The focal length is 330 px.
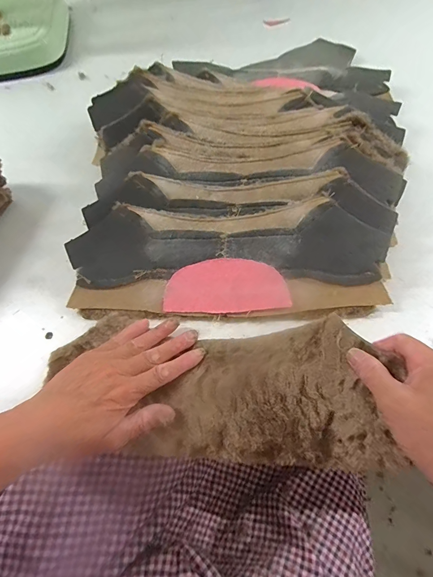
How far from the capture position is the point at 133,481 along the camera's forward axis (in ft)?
1.184

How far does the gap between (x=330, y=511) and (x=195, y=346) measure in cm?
31.9

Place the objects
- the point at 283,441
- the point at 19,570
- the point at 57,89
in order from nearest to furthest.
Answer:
the point at 283,441
the point at 19,570
the point at 57,89

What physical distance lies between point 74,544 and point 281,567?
0.805ft

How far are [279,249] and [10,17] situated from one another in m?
0.713

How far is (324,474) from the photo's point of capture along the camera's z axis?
47.8 centimetres

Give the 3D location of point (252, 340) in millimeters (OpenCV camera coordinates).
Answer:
(36, 53, 332)

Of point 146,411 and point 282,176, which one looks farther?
point 282,176

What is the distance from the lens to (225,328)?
364 mm

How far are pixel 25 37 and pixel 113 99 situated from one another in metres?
0.306

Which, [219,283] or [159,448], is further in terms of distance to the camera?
[219,283]

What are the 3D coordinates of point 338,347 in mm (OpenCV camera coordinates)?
(114, 55, 303)

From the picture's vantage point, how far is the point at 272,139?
398mm

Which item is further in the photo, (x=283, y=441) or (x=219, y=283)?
(x=219, y=283)

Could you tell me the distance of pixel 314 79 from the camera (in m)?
0.521

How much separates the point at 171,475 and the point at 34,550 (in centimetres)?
14.7

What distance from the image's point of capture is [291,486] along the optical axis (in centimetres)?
46.9

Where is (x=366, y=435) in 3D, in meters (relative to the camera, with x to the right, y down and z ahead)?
(0.124, 0.121, 0.268)

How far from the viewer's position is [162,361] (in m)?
0.325

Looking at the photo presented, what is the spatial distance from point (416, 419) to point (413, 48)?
2.242 feet

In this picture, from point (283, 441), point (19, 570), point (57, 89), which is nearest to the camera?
point (283, 441)

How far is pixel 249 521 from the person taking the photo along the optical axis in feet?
1.496

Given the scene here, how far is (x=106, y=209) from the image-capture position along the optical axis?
36.7 centimetres
